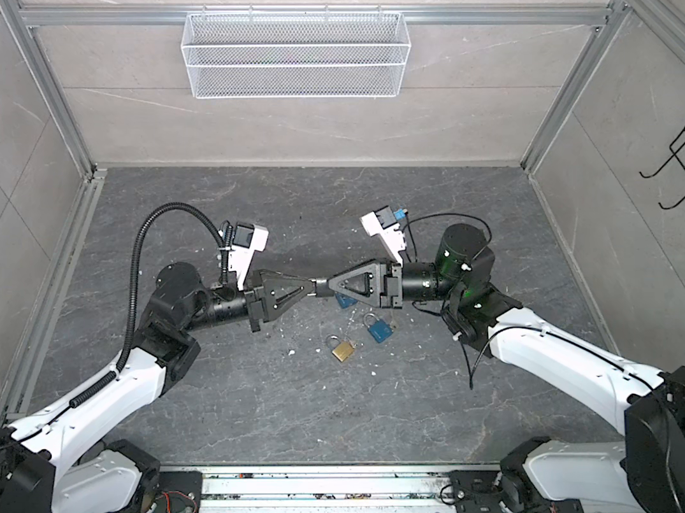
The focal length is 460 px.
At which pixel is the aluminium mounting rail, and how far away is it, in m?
(239, 497), 0.764 m
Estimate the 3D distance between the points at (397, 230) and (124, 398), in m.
0.429
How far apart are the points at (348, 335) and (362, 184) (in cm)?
41.7
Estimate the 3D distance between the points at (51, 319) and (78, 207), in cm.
33.6
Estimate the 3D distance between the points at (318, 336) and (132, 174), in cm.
65.1
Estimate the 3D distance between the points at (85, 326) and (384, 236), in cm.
65.6
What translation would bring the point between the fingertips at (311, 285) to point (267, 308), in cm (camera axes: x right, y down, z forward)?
-6.4, 2.8, -2.9
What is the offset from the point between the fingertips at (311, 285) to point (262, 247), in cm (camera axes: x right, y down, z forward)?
-7.1, -6.0, -4.0
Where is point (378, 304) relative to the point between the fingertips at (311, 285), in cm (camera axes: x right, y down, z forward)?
9.5, 2.2, -3.3
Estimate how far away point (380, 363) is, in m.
0.897
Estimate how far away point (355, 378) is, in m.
0.878
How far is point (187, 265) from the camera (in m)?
0.612
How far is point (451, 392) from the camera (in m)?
0.865
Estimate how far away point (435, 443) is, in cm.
80.6
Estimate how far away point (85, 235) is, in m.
1.098
